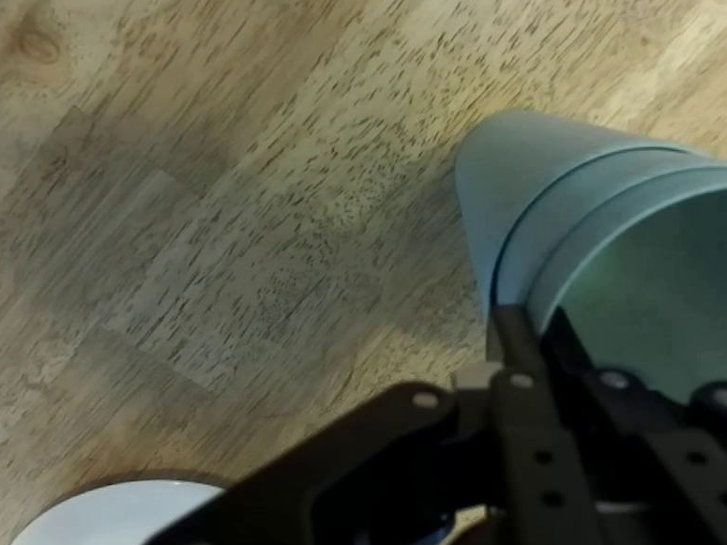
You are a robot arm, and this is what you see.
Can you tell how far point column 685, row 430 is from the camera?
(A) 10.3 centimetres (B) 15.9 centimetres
A
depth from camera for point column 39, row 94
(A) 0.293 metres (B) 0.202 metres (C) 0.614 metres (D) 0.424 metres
A
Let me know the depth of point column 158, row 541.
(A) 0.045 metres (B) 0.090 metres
B
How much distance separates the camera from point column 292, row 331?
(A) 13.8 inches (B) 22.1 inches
A
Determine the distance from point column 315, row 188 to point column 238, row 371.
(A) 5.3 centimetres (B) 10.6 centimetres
B
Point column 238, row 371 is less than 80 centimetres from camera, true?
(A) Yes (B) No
A
